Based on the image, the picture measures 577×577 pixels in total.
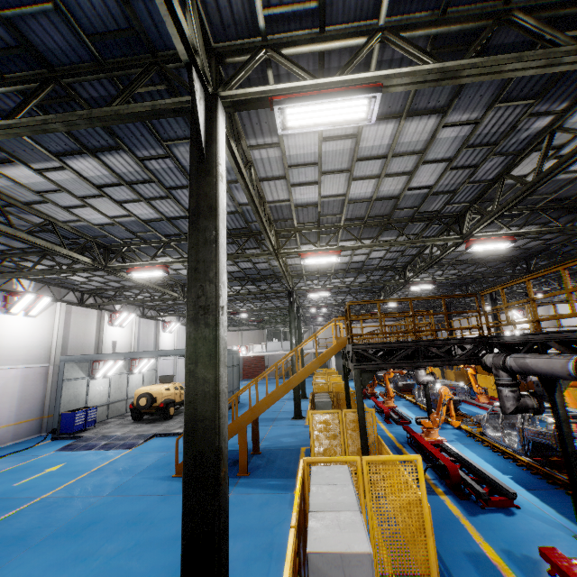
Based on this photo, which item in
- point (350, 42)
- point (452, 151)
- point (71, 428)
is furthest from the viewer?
point (71, 428)

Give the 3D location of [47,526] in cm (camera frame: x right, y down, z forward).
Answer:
(-621, 614, 743)

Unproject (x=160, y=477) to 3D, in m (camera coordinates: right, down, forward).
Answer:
(-4.52, 6.64, 10.14)

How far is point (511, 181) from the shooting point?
9602 millimetres

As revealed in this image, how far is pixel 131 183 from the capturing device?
8.44 metres

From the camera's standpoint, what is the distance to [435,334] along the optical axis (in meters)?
12.6

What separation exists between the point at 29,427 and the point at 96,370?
4.20 m

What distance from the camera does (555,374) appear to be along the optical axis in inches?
221

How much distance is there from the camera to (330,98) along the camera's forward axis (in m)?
4.23

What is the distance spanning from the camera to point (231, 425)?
10.3m

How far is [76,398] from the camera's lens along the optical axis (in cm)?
1741

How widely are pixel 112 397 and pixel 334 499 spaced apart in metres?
21.9

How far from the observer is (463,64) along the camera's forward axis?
435 centimetres

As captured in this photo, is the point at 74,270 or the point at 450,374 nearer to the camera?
the point at 74,270

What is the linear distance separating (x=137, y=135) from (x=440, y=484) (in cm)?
1244

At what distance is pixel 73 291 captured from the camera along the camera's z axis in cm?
2014

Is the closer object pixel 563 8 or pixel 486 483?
pixel 563 8

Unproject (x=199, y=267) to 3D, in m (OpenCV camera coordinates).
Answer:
(-1.19, -0.28, 3.88)

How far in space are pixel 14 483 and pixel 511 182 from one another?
20188 mm

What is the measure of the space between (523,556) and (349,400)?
22.8 ft

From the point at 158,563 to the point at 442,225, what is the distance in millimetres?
14522

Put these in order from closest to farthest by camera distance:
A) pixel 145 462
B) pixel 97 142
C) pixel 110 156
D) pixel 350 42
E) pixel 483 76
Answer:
pixel 483 76 < pixel 350 42 < pixel 97 142 < pixel 110 156 < pixel 145 462

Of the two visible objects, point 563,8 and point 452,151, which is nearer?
point 563,8
